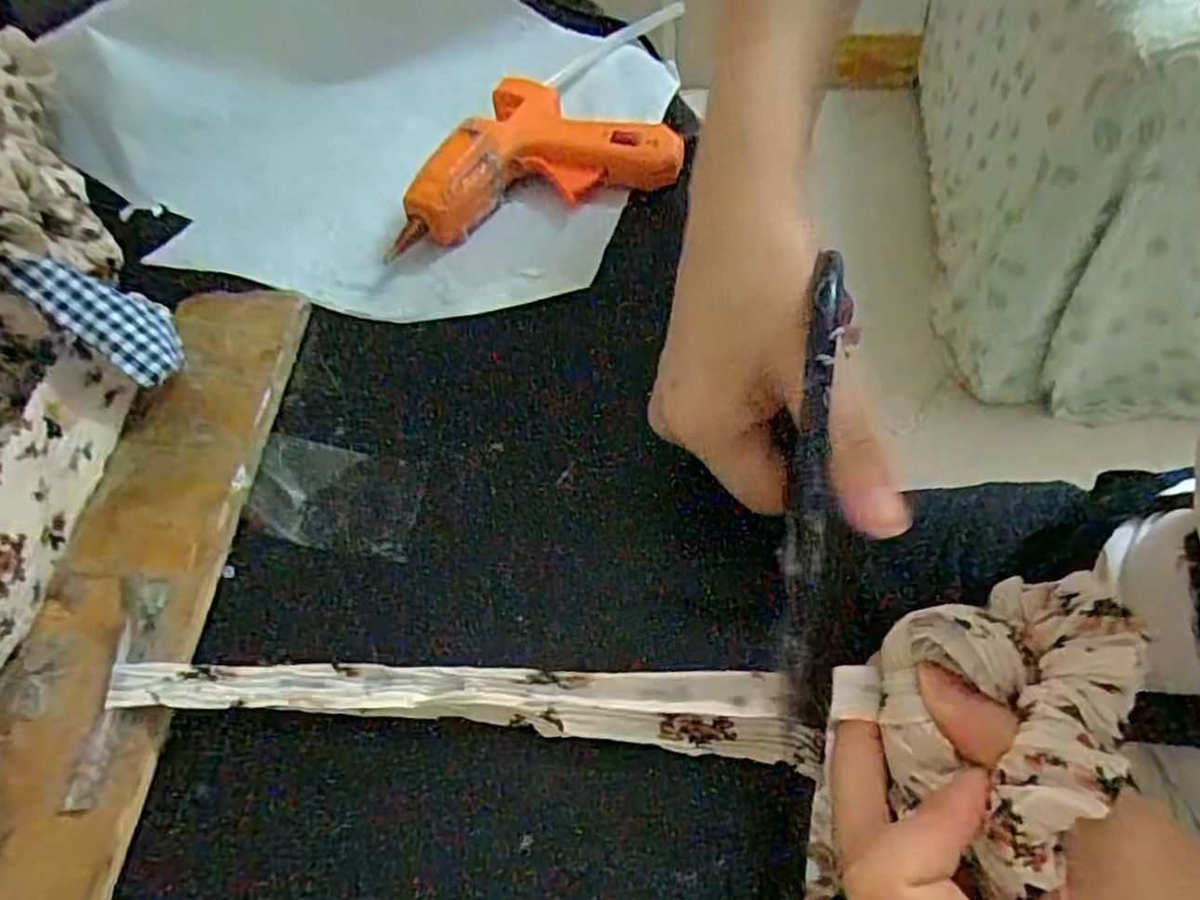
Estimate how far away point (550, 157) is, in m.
0.390
